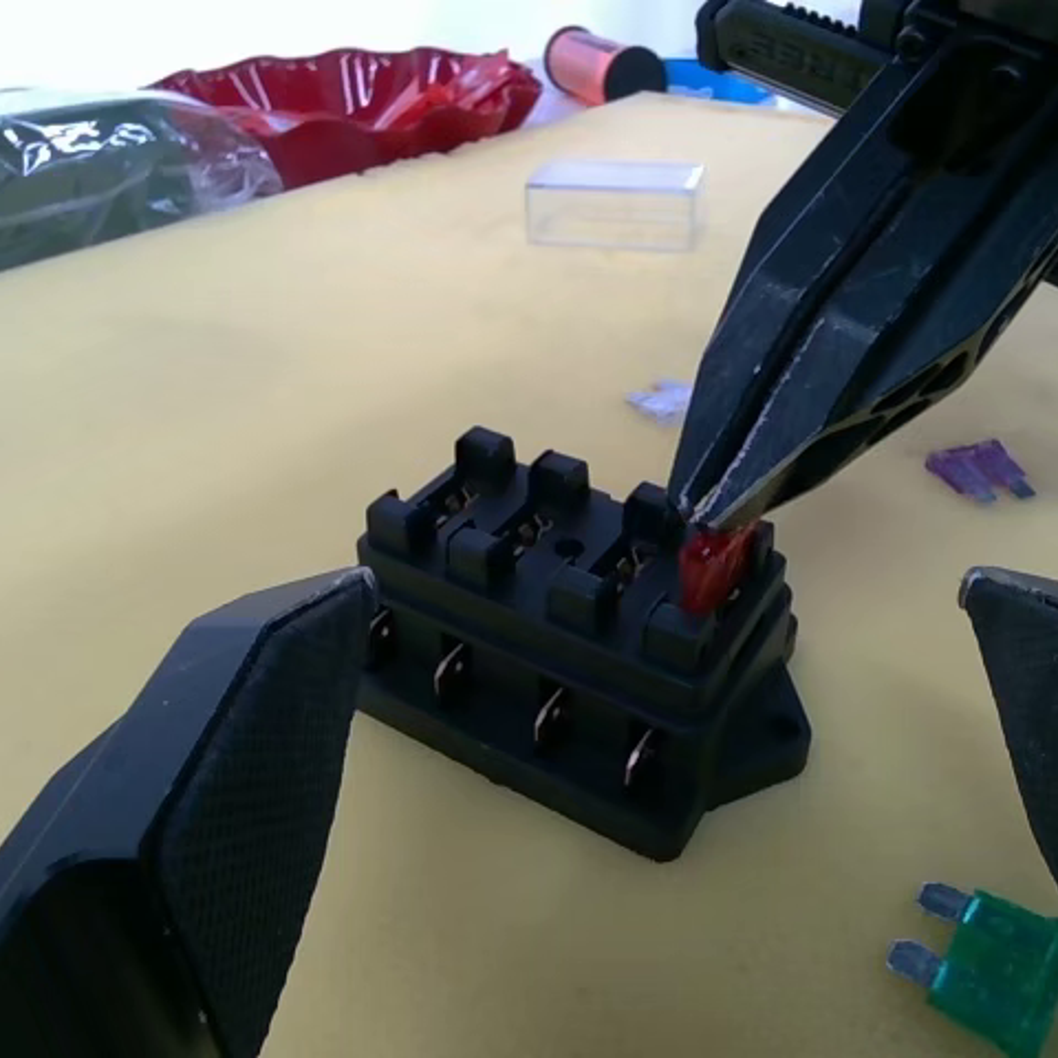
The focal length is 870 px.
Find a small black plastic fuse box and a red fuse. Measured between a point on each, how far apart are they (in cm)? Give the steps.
Small black plastic fuse box: pixel (576, 653), depth ≈ 12.8 cm
Red fuse: pixel (713, 569), depth ≈ 12.1 cm
Gap in the image plane ≈ 2.3 cm
Depth gap = 12.8 - 12.1 = 0.7 cm
Straight-line distance = √(gap in the image plane² + depth gap²) = √(2.3² + 0.7²) = 2.4 cm
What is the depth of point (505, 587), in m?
0.14
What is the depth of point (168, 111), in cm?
41.1
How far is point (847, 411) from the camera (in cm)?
10.6
